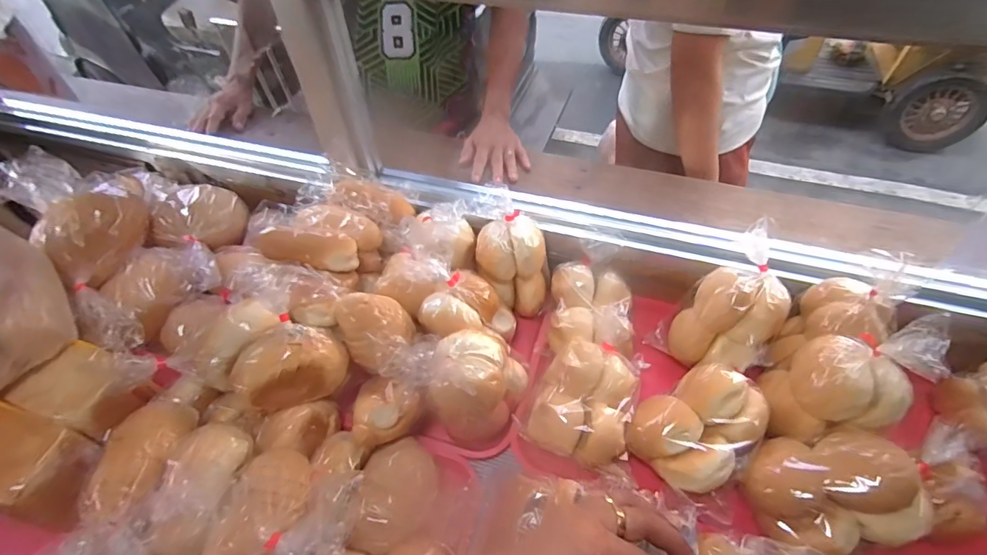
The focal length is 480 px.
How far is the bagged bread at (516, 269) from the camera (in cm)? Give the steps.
Edges: (518, 210), (518, 314)
True size ≈ 15.1 cm
Apparent size = 314 - 210 = 104 px
Distance = focal length × true size / apparent size = 480 × 15.1 / 104 = 69.7 cm
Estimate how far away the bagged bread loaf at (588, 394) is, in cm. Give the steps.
Edges: (606, 345), (564, 456)
True size ≈ 14.6 cm
Apparent size = √((606 - 564)² + (456 - 345)²) = 119 px
Distance = focal length × true size / apparent size = 480 × 14.6 / 119 = 58.9 cm
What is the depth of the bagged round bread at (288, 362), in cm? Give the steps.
Edges: (231, 368), (348, 368)
True size ≈ 13.7 cm
Apparent size = 348 - 231 = 117 px
Distance = focal length × true size / apparent size = 480 × 13.7 / 117 = 56.2 cm
